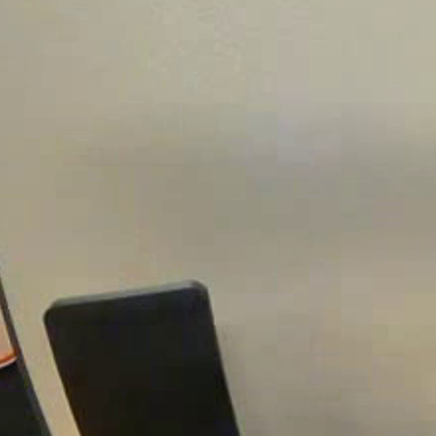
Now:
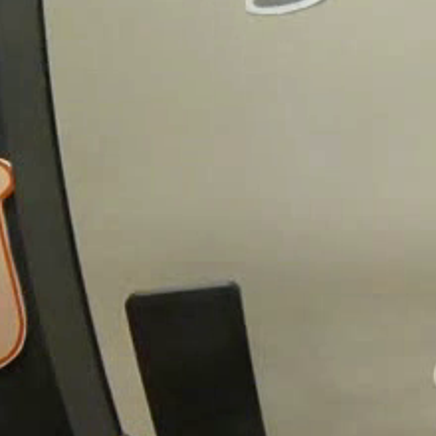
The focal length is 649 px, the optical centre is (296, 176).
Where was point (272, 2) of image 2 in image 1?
out of view
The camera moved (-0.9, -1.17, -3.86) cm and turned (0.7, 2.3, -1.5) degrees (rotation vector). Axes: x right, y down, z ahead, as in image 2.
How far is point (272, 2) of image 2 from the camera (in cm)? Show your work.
Same point in image 1: out of view, so can't triangulate
Depth ≈ 18.8 cm
